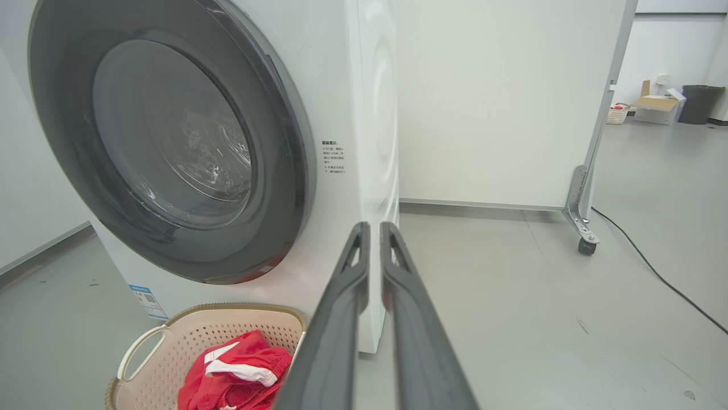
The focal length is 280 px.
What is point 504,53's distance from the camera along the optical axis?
2.506 ft

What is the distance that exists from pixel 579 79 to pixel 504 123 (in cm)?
21.8

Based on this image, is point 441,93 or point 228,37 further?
point 441,93

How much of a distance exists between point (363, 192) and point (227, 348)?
402 mm

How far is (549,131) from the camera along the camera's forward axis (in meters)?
0.84

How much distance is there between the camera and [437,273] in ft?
2.58

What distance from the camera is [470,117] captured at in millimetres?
871

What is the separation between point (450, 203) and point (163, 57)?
931 mm

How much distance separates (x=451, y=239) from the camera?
3.027 feet

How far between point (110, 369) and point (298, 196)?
63.6 cm

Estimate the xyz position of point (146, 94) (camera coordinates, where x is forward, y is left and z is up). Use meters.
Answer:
(0.367, 0.285, 0.145)

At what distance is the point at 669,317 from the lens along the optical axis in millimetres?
585

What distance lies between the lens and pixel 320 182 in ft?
1.25

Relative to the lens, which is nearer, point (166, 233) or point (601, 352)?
point (166, 233)

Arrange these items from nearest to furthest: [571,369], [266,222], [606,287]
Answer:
[266,222] < [571,369] < [606,287]

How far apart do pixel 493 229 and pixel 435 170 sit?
0.924 feet

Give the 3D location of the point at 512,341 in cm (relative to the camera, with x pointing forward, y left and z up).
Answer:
(57.9, -32.0, -29.0)

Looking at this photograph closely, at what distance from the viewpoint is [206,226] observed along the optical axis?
16.72 inches

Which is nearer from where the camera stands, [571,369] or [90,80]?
[90,80]

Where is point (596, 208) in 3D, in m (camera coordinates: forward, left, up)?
(1.026, -0.890, -0.020)

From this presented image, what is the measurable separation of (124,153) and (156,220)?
0.11 metres

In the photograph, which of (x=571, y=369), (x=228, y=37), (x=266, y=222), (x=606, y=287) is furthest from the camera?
(x=606, y=287)

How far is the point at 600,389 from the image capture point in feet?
1.56
